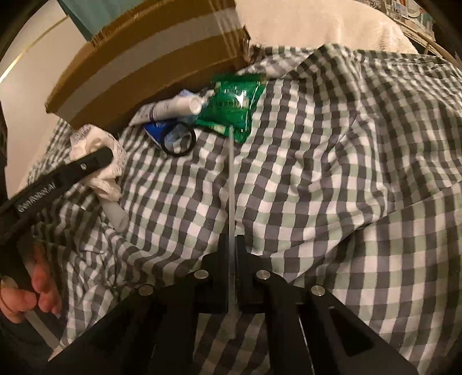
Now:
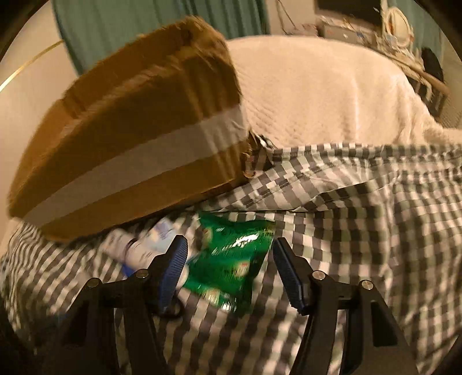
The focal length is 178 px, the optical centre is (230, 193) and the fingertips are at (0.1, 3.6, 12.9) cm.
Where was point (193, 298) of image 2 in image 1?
[203, 135]
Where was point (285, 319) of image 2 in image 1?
[282, 146]
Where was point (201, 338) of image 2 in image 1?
[207, 166]
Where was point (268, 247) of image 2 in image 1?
[262, 92]
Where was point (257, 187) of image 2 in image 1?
[253, 65]
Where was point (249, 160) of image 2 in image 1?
[245, 44]
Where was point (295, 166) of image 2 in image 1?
[282, 55]
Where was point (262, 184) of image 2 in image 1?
[257, 64]
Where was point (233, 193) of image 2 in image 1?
[237, 72]
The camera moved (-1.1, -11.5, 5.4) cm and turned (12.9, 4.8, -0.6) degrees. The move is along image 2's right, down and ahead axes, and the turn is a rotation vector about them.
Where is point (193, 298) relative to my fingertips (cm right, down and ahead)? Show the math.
Match in image 1: (203, 135)
Lens distortion: too large to triangulate
Estimated depth ≈ 13.6 cm
Right of the camera ≈ -3.4 cm
Down from the camera ≈ 9.5 cm
Offset = (right, down, depth) - fingertips = (-3.4, 9.5, 13.6) - (0.1, 3.6, 12.9) = (-3.5, 5.9, 0.7) cm
Would closing now pinch that exact spot? no
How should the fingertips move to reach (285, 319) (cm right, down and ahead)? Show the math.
Match in image 1: (282, 146)
Lens distortion: too large to triangulate
Estimated depth ≈ 11.5 cm
Right of the camera ≈ 4.6 cm
Down from the camera ≈ 10.5 cm
Offset = (right, down, depth) - fingertips = (4.6, 10.5, 11.5) - (0.1, 3.6, 12.9) = (4.5, 6.9, -1.4) cm
Would closing now pinch that exact spot? no
